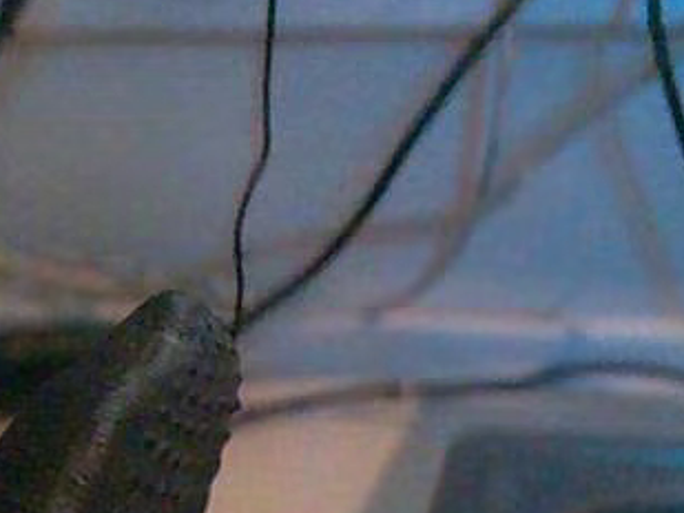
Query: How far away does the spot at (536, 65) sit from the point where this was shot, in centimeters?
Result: About 42.8 cm.
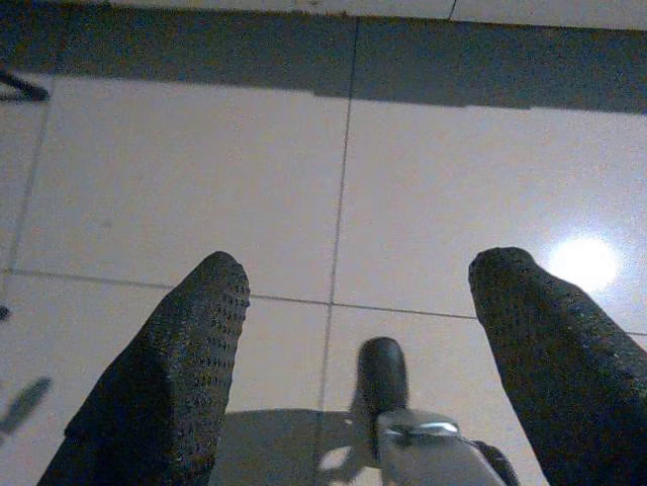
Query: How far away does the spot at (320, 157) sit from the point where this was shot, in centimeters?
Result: About 68.8 cm.
